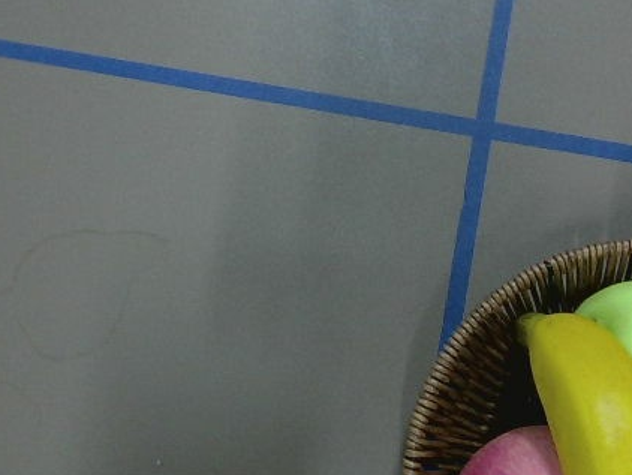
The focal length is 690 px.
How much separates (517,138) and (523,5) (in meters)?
0.078

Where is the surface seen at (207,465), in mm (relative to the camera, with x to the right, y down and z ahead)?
(-55, 115, 347)

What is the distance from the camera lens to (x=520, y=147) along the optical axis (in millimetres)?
374

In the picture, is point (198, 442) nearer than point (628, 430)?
No

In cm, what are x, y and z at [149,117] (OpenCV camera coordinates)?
(-9.1, -6.6, 38.0)

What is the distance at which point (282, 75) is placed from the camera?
1.259 feet

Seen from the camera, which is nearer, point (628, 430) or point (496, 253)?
point (628, 430)

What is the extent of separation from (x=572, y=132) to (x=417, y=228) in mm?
101

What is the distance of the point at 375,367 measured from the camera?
1.159ft

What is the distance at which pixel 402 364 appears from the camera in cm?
35.3

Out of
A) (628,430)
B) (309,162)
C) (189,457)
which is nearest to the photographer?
(628,430)

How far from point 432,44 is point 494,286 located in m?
0.139

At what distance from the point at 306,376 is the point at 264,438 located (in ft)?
0.122

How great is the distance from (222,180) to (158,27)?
0.096 metres

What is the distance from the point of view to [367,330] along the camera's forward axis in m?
0.357

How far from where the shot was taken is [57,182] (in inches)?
14.74

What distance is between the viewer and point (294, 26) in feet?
1.276

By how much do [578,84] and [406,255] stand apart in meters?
0.135

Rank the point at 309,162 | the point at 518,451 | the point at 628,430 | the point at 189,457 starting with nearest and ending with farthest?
the point at 628,430
the point at 518,451
the point at 189,457
the point at 309,162

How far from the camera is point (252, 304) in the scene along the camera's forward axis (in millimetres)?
361

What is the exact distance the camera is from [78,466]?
1.141 ft

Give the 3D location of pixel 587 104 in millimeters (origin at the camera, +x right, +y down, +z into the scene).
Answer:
(148, -73, 378)

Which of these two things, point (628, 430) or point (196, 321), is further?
point (196, 321)
